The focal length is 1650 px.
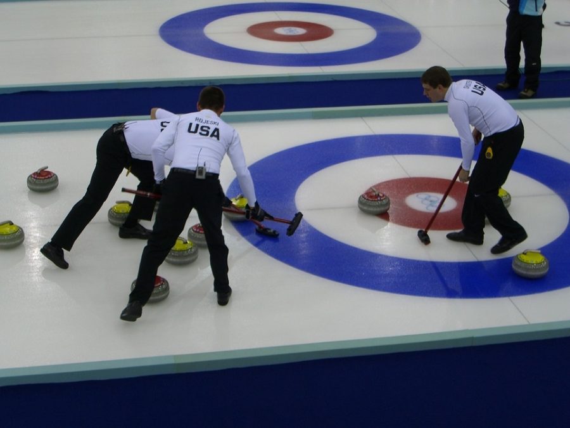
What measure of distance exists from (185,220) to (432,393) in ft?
7.35

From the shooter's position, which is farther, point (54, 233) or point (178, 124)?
point (54, 233)

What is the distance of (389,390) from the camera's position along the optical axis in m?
9.86

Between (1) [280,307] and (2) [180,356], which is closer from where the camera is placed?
(2) [180,356]

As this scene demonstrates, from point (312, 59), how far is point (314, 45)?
56.4 inches

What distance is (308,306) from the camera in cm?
1181

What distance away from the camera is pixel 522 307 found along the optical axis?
466 inches

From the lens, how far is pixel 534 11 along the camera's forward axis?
19.6m

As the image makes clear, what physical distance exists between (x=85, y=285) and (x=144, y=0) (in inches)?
638

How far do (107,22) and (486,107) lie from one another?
1421cm

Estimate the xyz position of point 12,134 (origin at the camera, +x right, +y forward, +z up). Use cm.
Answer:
(-294, 1783, 85)

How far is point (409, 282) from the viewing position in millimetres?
12477

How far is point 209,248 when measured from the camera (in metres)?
11.3

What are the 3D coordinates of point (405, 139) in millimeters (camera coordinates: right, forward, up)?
(1295, 17734, 796)

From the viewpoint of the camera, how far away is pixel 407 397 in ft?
32.3

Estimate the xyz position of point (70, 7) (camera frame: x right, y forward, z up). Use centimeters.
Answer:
(-352, 2709, 338)

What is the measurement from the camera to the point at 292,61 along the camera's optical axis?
874 inches

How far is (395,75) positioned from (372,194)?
21.8 feet

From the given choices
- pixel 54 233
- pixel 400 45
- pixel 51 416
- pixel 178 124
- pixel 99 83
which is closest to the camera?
pixel 51 416

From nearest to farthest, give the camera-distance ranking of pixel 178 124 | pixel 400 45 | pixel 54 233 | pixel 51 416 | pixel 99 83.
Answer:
pixel 51 416 < pixel 178 124 < pixel 54 233 < pixel 99 83 < pixel 400 45

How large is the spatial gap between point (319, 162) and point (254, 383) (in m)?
7.06

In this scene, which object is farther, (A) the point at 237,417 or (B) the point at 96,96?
(B) the point at 96,96

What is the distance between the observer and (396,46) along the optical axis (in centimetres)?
2364
